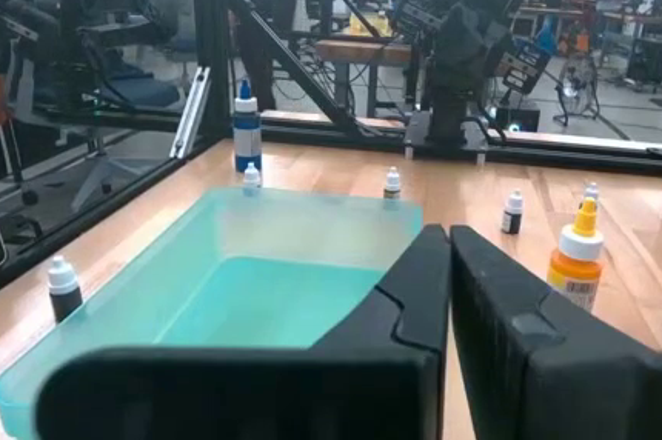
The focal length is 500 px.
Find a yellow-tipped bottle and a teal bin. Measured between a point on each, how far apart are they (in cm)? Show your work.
Yellow-tipped bottle: at (575, 268), depth ≈ 32.9 cm
Teal bin: at (264, 265), depth ≈ 44.8 cm
Gap in the image plane ≈ 23.7 cm
Depth gap = 44.8 - 32.9 = 11.9 cm
Distance = sqrt(gap in the image plane^2 + depth gap^2) = sqrt(23.7^2 + 11.9^2) = 26.5 cm
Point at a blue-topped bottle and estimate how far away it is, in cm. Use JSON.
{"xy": [247, 122], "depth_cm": 63.1}
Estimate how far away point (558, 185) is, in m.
0.69
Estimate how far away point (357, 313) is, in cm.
6.9
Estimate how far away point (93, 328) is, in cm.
28.1
